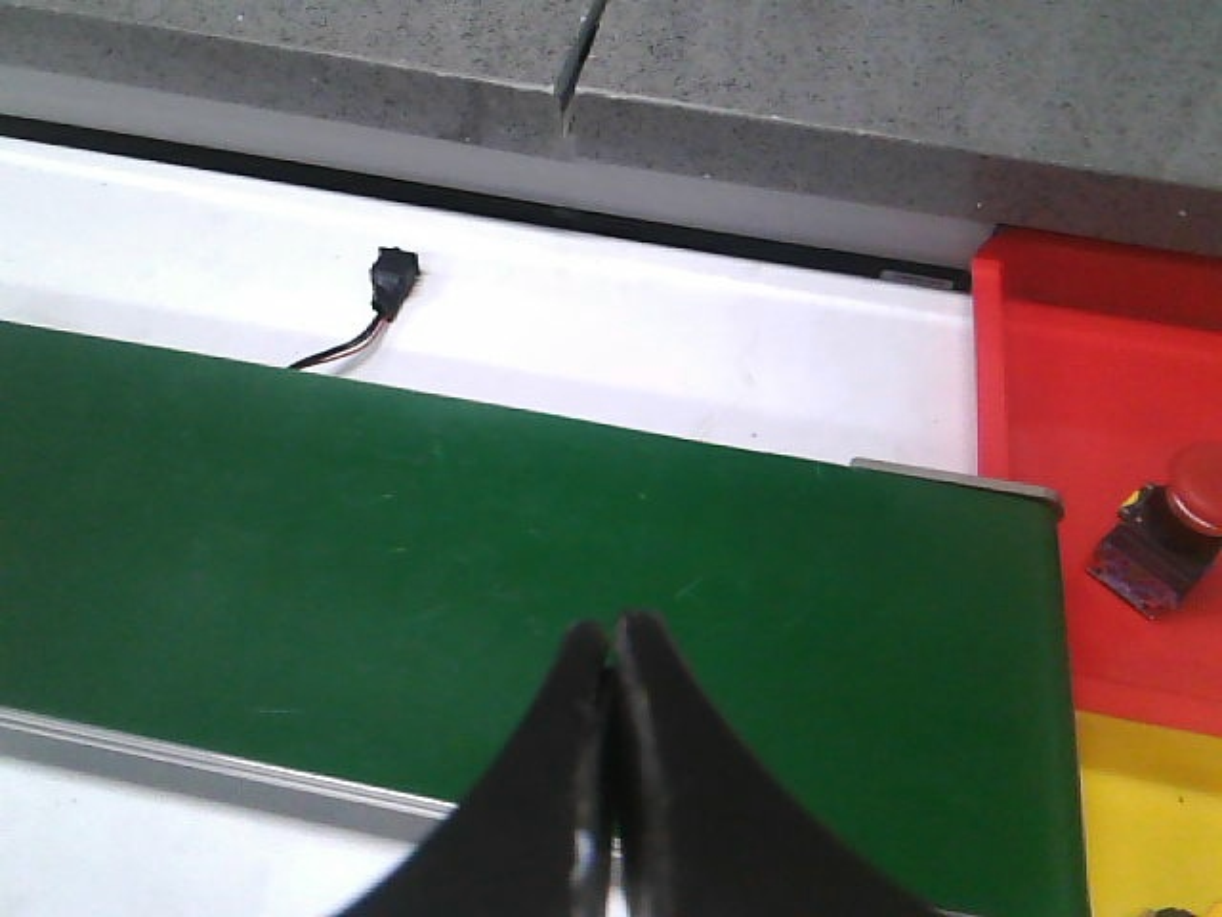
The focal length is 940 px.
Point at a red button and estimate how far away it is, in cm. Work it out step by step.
Position in the image: (1194, 488)
Edge pixels: (1194, 446), (1194, 528)
Size in pixels = 528 - 446 = 82 px
Real size ~ 3.1 cm
Distance = focal length * real size / size in pixels = 940 * 3.1 / 82 = 35.5 cm
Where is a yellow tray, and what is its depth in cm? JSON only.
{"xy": [1152, 778], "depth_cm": 35.9}
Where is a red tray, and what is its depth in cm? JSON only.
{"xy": [1096, 335], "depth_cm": 49.2}
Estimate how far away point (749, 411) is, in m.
0.457
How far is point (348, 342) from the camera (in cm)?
46.3
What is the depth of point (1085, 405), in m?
0.466
